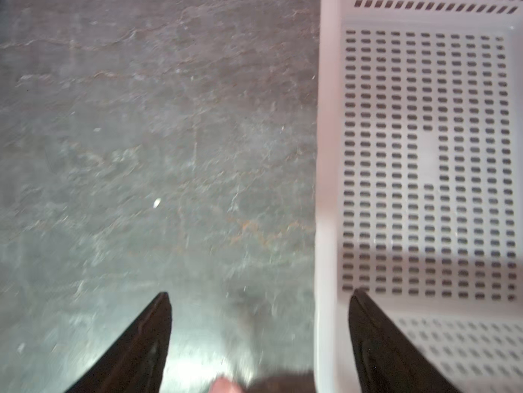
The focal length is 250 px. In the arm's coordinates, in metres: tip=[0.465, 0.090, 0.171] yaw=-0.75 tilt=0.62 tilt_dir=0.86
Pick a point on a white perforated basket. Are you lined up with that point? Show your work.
White perforated basket: at (470, 128)
Going straight down, the gripper lands at: (258, 241)
Offset right in the image ≈ 0.219 m
Offset up in the image ≈ 0.107 m
Image right, in the arm's axes = (cos(yaw), sin(yaw)) = (cos(-0.75), sin(-0.75)) = (0.732, -0.682)
Image up, in the arm's axes = (-sin(yaw), cos(yaw)) = (0.682, 0.732)
Move = offset right × image right + offset up × image up = 0.219 × (0.732, -0.682) + 0.107 × (0.682, 0.732) = (0.233, -0.071) m
Target = tip + move = (0.465, 0.090) + (0.233, -0.071) = (0.698, 0.019) m
Length of the move = √(0.233² + (-0.071)²) = 0.244 m
Lined up (within 0.02 m)? 0.244 ≥ 0.02, so no
